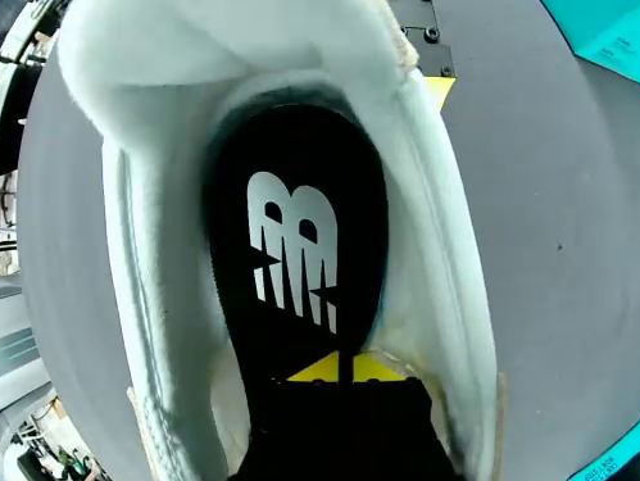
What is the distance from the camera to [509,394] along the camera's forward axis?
117 millimetres

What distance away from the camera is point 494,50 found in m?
0.109

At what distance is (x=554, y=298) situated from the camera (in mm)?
111

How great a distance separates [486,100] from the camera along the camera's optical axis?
0.370 feet

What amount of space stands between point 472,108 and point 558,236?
88 mm

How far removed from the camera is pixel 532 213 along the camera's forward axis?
0.112 meters

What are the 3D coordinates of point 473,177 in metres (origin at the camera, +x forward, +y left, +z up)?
(0.117, -0.076, 0.033)

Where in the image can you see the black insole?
[296, 259]

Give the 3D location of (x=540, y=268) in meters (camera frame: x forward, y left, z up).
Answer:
(0.112, -0.122, -0.014)

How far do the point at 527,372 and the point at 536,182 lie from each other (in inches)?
4.57

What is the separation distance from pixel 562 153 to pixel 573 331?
11.6 cm

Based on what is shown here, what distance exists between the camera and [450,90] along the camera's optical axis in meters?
0.116

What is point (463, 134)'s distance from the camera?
0.116 m

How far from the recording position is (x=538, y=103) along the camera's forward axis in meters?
0.107

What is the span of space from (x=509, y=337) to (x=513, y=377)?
0.100 feet
